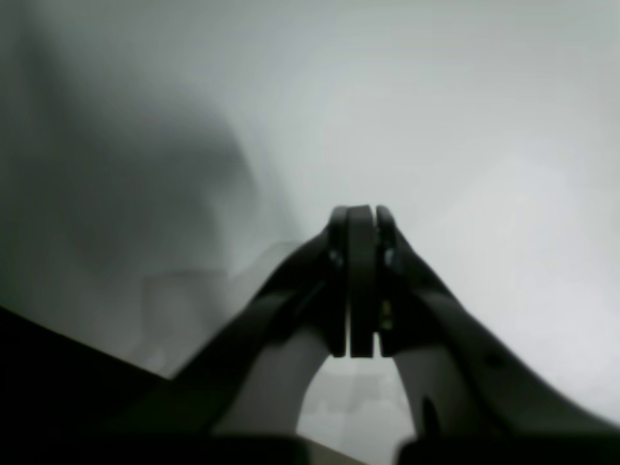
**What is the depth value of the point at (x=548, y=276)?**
Roughly 0.18 meters.

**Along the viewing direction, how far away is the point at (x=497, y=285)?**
Roughly 0.19 meters.

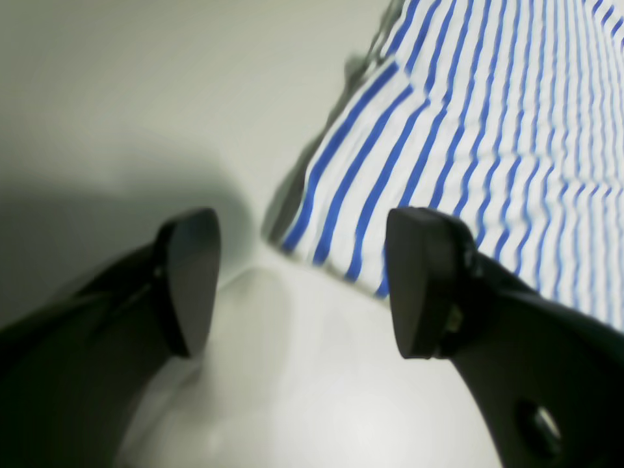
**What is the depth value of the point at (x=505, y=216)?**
Roughly 0.23 meters.

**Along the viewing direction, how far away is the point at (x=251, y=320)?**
Roughly 0.14 meters.

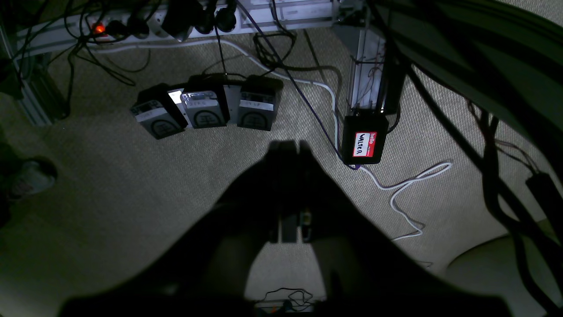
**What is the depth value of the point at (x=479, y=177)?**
Roughly 0.81 meters.

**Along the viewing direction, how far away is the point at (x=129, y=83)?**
Roughly 0.60 meters.

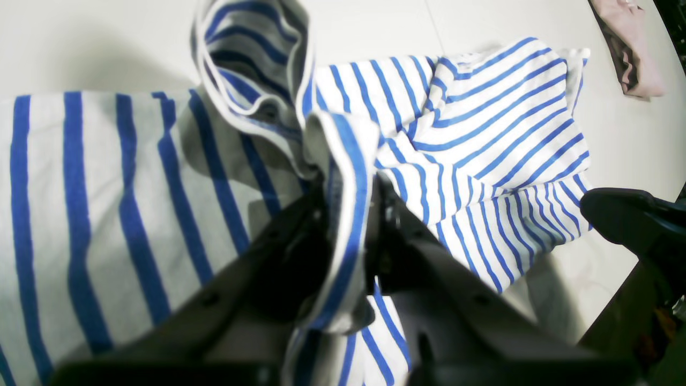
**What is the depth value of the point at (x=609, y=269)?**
Roughly 0.30 meters.

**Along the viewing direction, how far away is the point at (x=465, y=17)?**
Roughly 0.29 meters.

